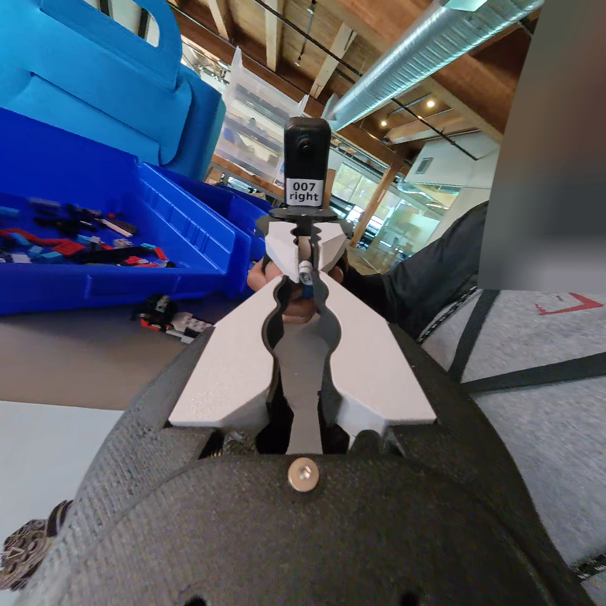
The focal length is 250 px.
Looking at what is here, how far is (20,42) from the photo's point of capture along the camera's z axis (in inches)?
14.76

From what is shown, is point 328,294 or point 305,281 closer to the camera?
point 328,294

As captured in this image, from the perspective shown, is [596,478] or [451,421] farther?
[596,478]

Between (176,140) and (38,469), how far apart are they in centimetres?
50.6

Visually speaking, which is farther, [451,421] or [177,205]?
[177,205]

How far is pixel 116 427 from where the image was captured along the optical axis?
2.48 inches

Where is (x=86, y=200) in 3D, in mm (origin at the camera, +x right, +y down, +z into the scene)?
(-342, -161, 400)

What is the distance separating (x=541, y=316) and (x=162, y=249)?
47.5cm

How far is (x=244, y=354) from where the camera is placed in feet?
0.27

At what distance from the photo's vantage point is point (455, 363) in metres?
0.29

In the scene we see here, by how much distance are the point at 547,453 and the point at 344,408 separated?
24.0 cm

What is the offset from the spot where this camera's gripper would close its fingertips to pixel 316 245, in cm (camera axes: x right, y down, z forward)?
(0.9, -2.4, 2.4)

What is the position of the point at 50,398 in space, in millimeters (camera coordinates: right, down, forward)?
(-163, 62, 164)

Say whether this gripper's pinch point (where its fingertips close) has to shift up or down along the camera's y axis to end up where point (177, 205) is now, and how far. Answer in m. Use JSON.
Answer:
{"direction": "up", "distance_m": 0.125}

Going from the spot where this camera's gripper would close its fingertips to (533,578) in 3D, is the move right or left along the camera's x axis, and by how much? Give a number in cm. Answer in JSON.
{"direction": "right", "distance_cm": 3.5}

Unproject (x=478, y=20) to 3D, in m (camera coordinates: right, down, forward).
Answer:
(1.228, -1.974, 1.777)

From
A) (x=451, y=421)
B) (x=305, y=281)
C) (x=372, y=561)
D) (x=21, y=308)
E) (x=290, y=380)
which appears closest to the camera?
(x=372, y=561)

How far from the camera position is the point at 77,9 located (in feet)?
1.20

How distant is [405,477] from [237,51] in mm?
1879

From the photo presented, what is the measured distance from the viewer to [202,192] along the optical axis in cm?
53.1

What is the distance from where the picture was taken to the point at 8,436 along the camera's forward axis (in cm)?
13.9

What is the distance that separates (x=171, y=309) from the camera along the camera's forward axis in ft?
0.86

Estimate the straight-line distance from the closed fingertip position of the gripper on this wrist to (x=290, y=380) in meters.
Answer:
0.17

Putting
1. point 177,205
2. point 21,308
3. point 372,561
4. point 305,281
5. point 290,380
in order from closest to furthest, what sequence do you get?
point 372,561, point 305,281, point 21,308, point 290,380, point 177,205

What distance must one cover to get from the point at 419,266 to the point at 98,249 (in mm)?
458

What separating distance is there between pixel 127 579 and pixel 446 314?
14.57 inches

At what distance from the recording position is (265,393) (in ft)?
0.23
